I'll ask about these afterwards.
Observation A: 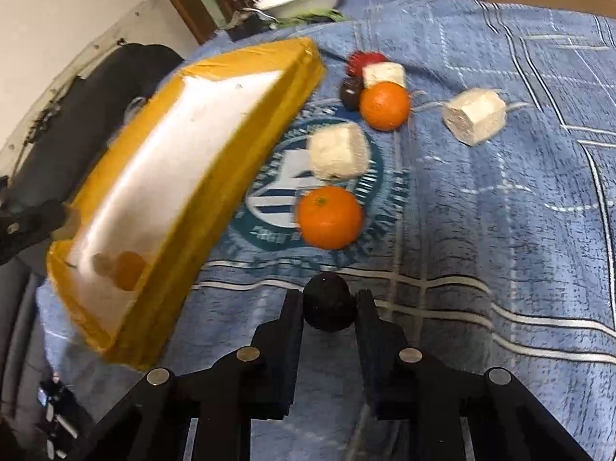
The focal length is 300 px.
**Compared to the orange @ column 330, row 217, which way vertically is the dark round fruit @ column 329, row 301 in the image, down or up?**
Down

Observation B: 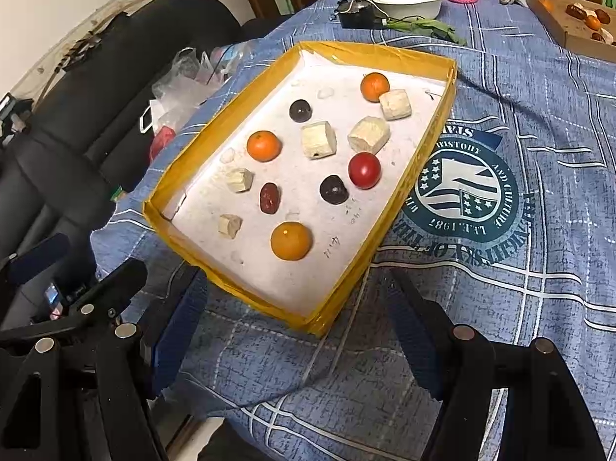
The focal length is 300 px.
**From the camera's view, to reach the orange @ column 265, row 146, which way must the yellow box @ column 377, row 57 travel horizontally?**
Left

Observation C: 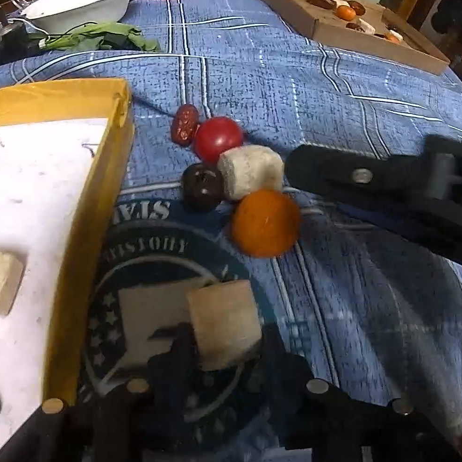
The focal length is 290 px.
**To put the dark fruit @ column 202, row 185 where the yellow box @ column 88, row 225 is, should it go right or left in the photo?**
Left

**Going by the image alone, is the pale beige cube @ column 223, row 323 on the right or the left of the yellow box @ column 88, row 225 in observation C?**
Right

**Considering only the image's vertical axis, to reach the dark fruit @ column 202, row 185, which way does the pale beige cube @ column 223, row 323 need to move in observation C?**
Up

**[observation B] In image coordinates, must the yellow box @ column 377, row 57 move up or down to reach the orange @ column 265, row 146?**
Down

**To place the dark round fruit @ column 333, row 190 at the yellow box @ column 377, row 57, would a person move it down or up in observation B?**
Up

